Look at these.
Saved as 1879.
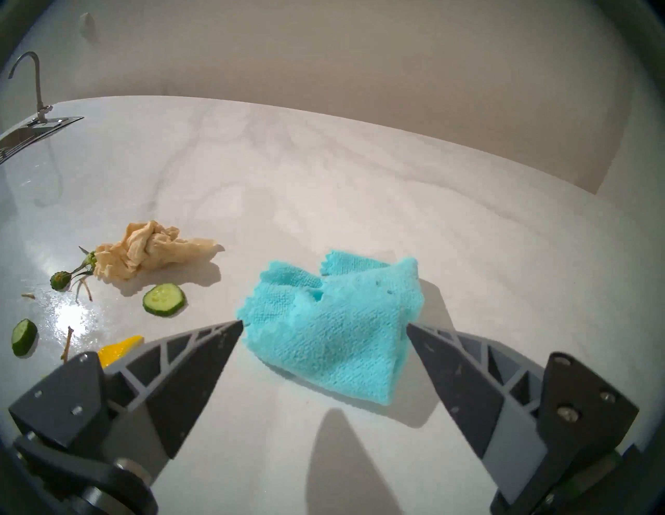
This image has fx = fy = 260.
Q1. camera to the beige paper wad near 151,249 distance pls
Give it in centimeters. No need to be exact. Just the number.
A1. 18

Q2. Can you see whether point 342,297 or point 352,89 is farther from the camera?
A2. point 352,89

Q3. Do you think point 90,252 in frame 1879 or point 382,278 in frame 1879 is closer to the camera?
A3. point 382,278 in frame 1879

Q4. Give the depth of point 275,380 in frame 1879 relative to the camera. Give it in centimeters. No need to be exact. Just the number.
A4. 15

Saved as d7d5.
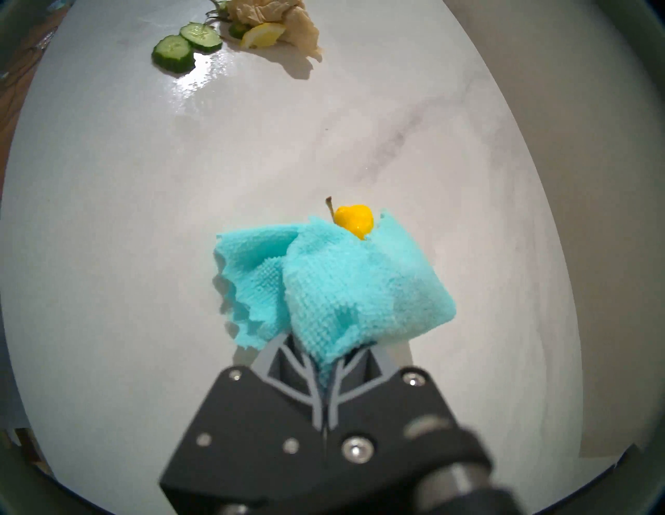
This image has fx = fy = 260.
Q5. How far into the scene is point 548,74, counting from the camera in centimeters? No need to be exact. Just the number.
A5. 54

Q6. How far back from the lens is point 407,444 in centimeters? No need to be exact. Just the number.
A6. 5

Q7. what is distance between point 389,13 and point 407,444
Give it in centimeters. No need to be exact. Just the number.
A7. 50

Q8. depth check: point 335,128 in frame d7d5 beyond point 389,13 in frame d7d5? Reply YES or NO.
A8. NO

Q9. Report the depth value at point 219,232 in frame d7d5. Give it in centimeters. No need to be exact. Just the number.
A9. 13

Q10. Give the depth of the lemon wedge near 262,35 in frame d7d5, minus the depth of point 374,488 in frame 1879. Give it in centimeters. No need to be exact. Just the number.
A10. 6

